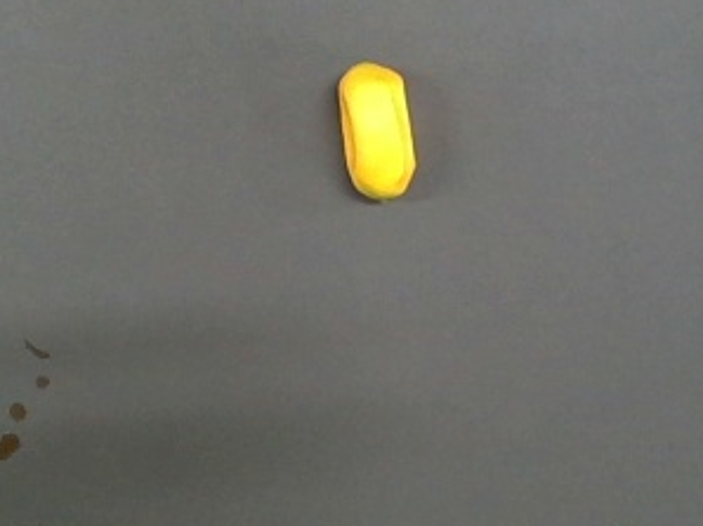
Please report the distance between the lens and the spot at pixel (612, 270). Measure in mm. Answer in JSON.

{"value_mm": 598}

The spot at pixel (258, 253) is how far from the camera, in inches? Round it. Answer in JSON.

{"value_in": 23}

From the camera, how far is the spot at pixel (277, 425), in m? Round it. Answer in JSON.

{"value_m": 0.62}

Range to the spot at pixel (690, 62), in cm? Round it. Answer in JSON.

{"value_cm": 57}

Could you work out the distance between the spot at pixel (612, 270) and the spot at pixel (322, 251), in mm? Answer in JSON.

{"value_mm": 192}

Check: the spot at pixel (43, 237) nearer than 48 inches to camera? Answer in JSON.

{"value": true}

